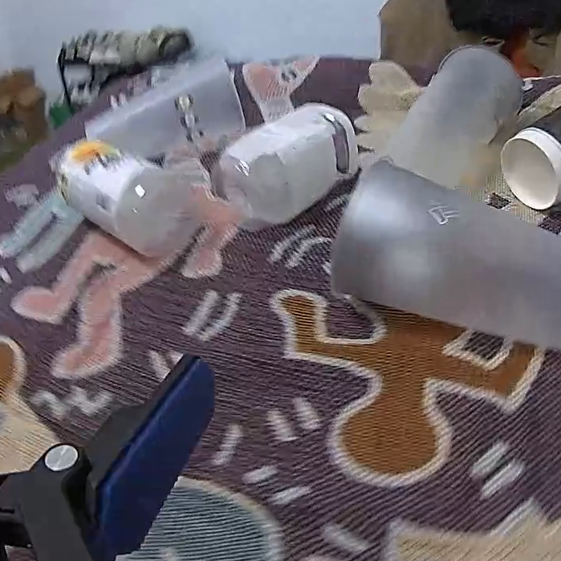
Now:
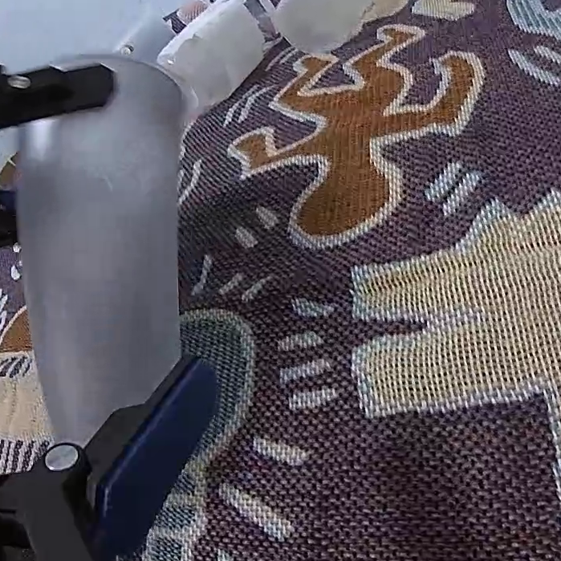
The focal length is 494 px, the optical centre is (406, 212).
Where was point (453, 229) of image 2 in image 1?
[489, 514]
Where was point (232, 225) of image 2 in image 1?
[267, 403]
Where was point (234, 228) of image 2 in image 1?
[269, 408]
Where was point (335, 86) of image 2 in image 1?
hidden
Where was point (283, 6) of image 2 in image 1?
[370, 161]
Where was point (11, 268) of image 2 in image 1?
out of view
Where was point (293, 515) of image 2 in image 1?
out of view
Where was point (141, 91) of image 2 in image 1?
moved
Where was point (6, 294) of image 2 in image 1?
out of view
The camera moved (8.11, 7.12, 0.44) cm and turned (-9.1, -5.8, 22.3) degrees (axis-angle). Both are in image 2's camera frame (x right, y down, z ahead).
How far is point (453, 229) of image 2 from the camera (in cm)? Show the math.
Same point in image 1: (489, 514)
Lens distortion: too large to triangulate
Depth ≈ 19.8 cm
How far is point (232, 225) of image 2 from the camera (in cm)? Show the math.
Same point in image 1: (267, 403)
Lens distortion: too large to triangulate
Depth ≈ 25.5 cm
